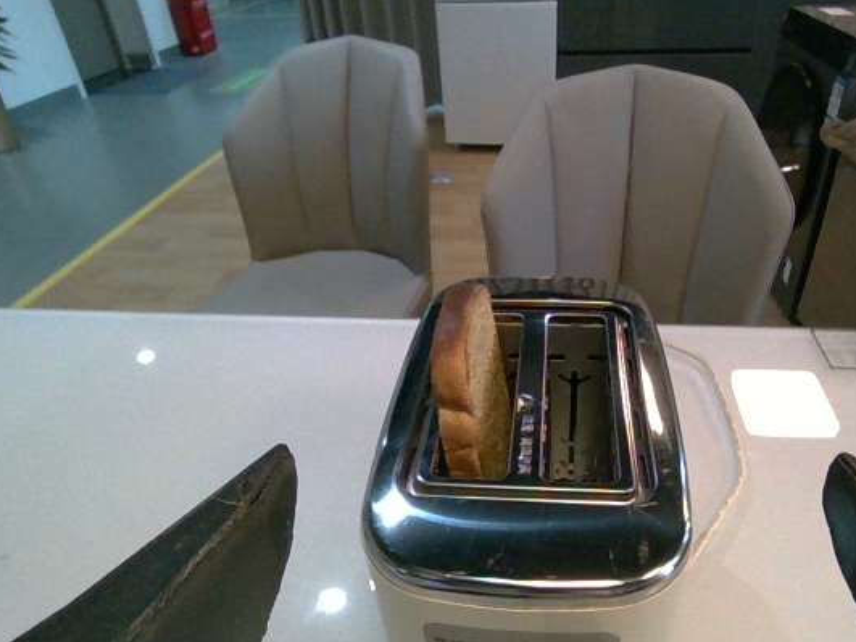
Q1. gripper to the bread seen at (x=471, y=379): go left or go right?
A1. left

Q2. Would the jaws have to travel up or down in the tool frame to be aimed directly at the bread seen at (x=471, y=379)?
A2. down

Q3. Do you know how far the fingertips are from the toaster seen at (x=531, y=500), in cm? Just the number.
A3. 19.5

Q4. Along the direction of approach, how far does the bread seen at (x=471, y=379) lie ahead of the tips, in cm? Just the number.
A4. 19.9

